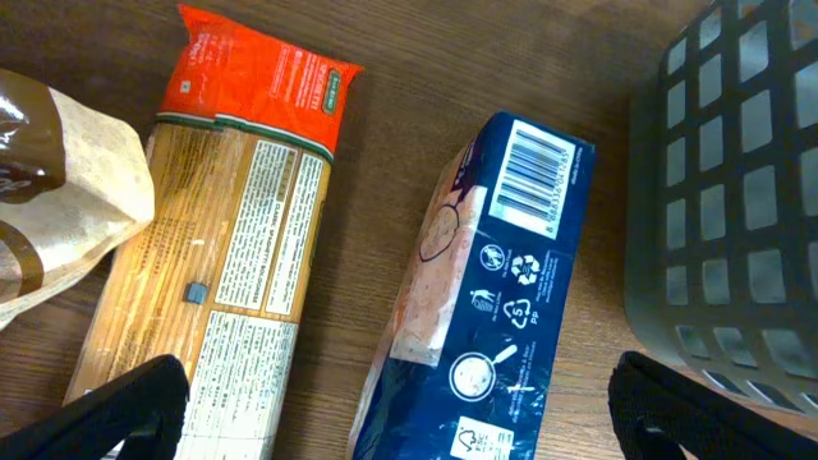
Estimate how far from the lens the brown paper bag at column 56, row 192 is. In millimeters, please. 172 millimetres
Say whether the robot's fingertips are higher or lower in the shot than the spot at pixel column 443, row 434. Higher
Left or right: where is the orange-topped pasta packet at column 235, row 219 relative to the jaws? Left
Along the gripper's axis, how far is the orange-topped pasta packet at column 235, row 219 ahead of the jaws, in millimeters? 93 millimetres
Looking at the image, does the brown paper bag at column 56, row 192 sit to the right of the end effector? No
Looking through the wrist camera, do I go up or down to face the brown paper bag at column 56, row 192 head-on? Up
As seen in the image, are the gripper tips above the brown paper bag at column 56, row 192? No
